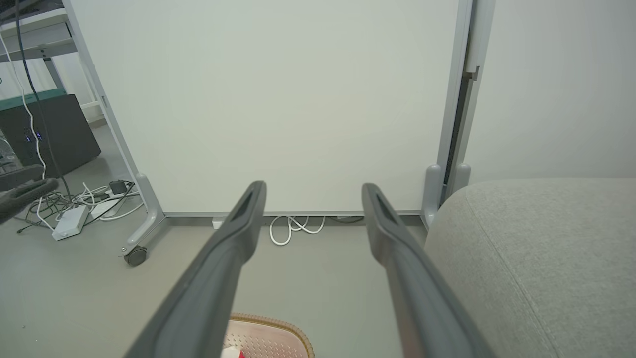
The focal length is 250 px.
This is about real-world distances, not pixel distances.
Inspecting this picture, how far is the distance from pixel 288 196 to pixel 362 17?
53.9 centimetres

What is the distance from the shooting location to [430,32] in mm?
542

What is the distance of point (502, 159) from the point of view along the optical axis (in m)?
0.666

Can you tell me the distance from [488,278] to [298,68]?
1.879 ft

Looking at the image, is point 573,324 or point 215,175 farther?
point 215,175

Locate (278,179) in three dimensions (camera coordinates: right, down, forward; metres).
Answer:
(-0.121, 0.005, 0.778)

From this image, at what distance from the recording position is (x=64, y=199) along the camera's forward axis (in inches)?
48.08

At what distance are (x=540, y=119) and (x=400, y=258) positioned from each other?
0.782m

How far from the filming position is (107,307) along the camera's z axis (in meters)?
0.651

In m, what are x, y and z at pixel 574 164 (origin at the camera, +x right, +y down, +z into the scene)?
(0.721, -0.036, 0.643)

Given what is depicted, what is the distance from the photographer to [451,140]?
672 mm

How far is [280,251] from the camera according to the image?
78.1 centimetres

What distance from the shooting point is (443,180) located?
0.725 m

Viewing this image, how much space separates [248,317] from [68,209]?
127.6cm

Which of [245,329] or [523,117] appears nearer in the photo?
[245,329]

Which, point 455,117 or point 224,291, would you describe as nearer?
point 224,291

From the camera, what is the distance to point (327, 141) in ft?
2.291
